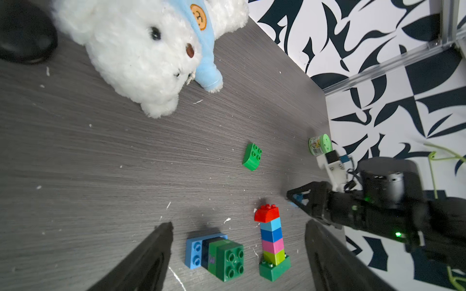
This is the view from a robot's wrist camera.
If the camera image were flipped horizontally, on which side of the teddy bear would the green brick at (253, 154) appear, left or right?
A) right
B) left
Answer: B
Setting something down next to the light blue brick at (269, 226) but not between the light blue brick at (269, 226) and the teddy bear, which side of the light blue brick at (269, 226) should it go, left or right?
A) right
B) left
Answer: A
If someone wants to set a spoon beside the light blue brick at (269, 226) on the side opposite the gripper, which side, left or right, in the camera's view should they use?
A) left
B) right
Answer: B
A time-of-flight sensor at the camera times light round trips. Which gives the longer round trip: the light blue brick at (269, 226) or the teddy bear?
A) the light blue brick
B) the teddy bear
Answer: A
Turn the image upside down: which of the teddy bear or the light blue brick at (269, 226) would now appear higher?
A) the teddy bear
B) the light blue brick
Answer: B
